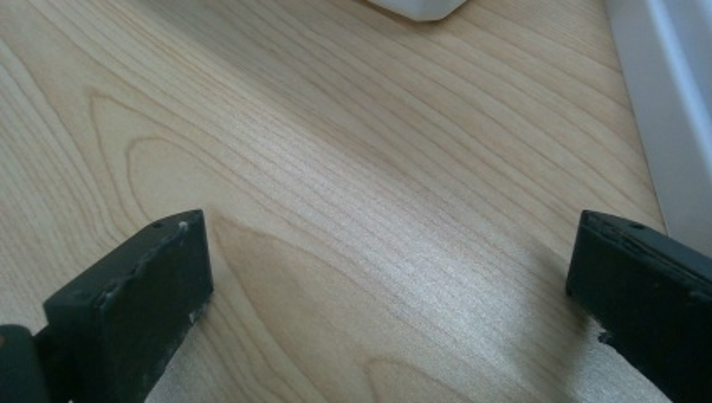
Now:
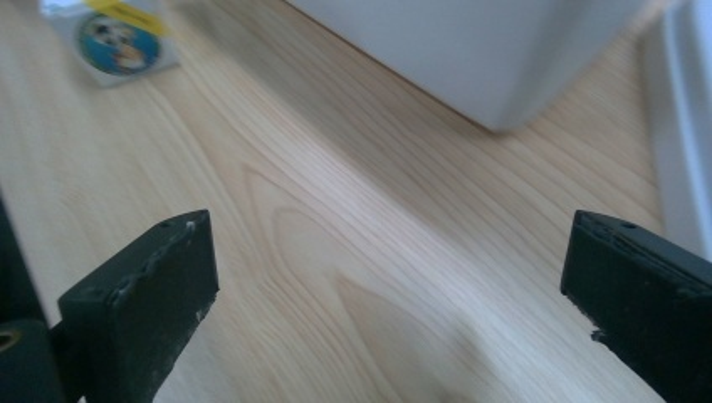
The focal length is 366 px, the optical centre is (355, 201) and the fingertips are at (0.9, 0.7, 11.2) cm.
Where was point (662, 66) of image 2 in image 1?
out of view
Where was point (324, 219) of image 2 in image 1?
[198, 145]
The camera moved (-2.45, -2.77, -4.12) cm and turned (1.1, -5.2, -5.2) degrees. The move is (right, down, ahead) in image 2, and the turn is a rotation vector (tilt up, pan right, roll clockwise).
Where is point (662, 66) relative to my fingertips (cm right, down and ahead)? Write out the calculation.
In image 1: out of view, so can't triangulate
Estimated depth ≈ 18.1 cm
Right of the camera = (x − centre x) × depth / focal length = (662 − 355) × 18.1 / 366 = 15.2 cm
Down from the camera = (y − centre y) × depth / focal length = (66 − 201) × 18.1 / 366 = -6.7 cm
From the fingertips = (right, down, depth) − fingertips = (15.2, -6.7, 18.1) − (0.9, 0.7, 11.2) = (14.3, -7.4, 6.9) cm
Between the fingers? no
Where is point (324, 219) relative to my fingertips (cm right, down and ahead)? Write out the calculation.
In image 1: (198, 145)
Lens distortion: small
Without the rotation = (198, 145) rotated by (-1.1, 5.2, 5.2) degrees = (241, 142)
Shift in x = 241 − 324 = -83 px
Pixels from centre = 241 − 355 = -114 px
Depth = (focal length × move right − pixels from centre × move ahead) / shift = (366 × (-2.45) − (-114) × (-4.12)) / (-83) = (-896.7 − 469.68) / (-83) = -1366.38 / (-83) = 16.5 cm
Right of the camera = (x − centre x) × depth / focal length = (324 − 355) × 16.5 / 366 = -1.4 cm
Down from the camera = (y − centre y) × depth / focal length = (219 − 201) × 16.5 / 366 = 0.8 cm
From the fingertips = (right, down, depth) − fingertips = (-1.4, 0.8, 16.5) − (0.9, 0.7, 11.2) = (-2.3, 0.1, 5.3) cm
Between the fingers? no
